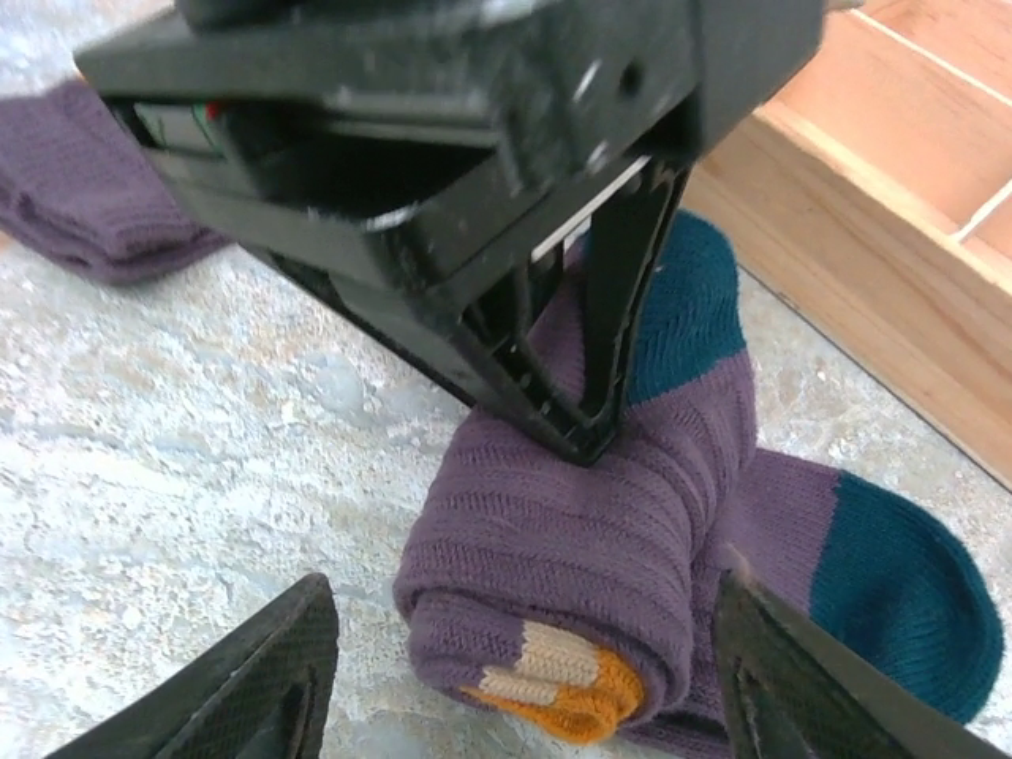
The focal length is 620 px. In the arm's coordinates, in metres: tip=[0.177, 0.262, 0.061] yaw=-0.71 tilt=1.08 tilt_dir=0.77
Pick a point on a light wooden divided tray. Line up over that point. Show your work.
Light wooden divided tray: pixel (859, 193)
Spot straight below the gripper: (511, 628)
Offset right in the image ~ 0.103 m
Offset up in the image ~ 0.127 m
Image right, in the arm's axes = (cos(yaw), sin(yaw)) = (cos(-0.71), sin(-0.71)) = (0.758, -0.652)
Image up, in the arm's axes = (-sin(yaw), cos(yaw)) = (0.652, 0.758)
Move = offset right * image right + offset up * image up = 0.103 * (0.758, -0.652) + 0.127 * (0.652, 0.758) = (0.161, 0.029) m
Target = tip + move = (0.177, 0.262) + (0.161, 0.029) = (0.338, 0.291) m
Distance to move = sqrt(0.161**2 + 0.029**2) = 0.164 m
Lined up before the move (within 0.02 m)? 0.164 >= 0.02, so no
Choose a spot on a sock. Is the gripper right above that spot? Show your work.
Sock: pixel (83, 196)
Spot straight below the gripper: (511, 628)
Offset right in the image ~ -0.118 m
Offset up in the image ~ 0.112 m
Image right, in the arm's axes = (cos(yaw), sin(yaw)) = (cos(-0.71), sin(-0.71)) = (0.758, -0.652)
Image up, in the arm's axes = (-sin(yaw), cos(yaw)) = (0.652, 0.758)
Move = offset right * image right + offset up * image up = -0.118 * (0.758, -0.652) + 0.112 * (0.652, 0.758) = (-0.016, 0.162) m
Target = tip + move = (0.177, 0.262) + (-0.016, 0.162) = (0.161, 0.424) m
Distance to move = sqrt((-0.016)**2 + 0.162**2) = 0.163 m
Lined up (within 0.02 m)? 0.163 >= 0.02, so no
